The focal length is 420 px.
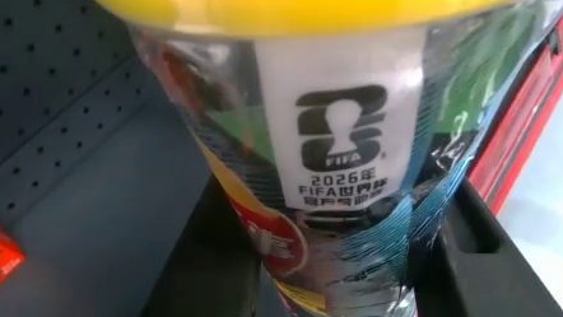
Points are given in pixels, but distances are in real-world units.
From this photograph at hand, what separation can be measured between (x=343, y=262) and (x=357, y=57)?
40 mm

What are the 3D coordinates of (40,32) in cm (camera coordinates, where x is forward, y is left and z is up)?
(30.6, 17.5, 9.2)

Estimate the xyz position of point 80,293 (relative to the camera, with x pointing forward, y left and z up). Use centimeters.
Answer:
(31.5, 14.8, -10.0)

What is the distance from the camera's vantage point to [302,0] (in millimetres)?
35

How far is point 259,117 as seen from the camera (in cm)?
4.6

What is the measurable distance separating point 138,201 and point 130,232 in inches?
1.06

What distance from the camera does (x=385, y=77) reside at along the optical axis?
1.60 inches

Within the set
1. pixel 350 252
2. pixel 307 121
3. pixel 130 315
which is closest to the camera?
pixel 307 121

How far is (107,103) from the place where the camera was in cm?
37.5

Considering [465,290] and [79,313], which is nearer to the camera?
[465,290]

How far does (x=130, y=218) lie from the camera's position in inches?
13.56

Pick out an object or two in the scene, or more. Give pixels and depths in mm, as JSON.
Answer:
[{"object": "can", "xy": [342, 154], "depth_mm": 49}]

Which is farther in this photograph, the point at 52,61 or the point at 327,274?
the point at 52,61

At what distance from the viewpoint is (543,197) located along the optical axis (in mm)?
1276

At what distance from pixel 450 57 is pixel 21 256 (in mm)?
373

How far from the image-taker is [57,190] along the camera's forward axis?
36.8cm

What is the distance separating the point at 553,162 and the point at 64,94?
147.8 centimetres

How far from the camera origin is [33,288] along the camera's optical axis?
1.054 ft
